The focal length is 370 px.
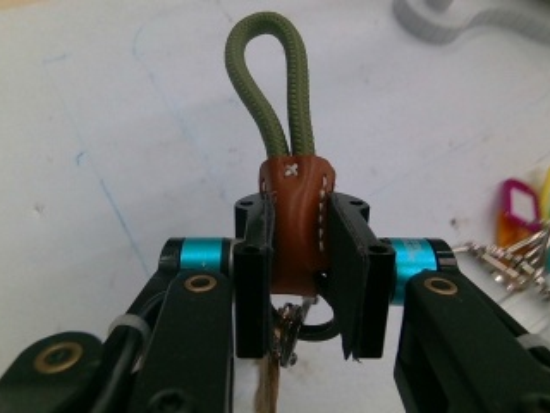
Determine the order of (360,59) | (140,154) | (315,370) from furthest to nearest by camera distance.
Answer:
1. (360,59)
2. (140,154)
3. (315,370)

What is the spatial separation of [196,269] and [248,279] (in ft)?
0.043

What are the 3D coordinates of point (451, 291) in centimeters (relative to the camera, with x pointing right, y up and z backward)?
(3.3, -1.6, -7.1)

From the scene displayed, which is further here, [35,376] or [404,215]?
[404,215]

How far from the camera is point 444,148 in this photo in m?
0.250

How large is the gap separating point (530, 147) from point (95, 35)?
302mm

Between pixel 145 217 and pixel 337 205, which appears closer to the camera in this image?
pixel 337 205

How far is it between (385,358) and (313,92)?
16.5 cm

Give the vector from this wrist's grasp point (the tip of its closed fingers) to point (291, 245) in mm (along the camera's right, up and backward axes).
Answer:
(-2, -3, 11)

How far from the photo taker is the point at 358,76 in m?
0.259

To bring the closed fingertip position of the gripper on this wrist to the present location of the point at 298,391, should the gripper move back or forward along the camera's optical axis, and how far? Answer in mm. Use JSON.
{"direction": "forward", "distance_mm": 60}

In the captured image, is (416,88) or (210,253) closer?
(210,253)

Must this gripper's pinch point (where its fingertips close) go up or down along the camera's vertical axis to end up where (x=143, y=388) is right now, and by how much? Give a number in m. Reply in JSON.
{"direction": "down", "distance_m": 0.016}

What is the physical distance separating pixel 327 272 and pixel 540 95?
287 mm

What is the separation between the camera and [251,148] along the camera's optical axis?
0.720ft

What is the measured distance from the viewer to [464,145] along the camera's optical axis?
25.5 centimetres

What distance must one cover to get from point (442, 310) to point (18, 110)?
0.226 m

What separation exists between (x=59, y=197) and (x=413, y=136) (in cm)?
21.4

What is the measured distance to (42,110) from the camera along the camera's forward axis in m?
0.201

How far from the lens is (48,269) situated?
171mm

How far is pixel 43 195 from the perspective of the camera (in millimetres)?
184

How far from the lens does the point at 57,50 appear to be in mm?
218

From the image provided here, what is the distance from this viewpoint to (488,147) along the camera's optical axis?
259 mm

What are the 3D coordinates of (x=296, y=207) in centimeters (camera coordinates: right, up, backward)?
(0.6, 0.0, -10.7)

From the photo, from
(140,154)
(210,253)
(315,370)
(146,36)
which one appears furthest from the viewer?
(146,36)

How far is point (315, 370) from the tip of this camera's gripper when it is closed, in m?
0.098

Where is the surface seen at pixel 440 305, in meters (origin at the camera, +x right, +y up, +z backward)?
(0.029, -0.018, -0.067)
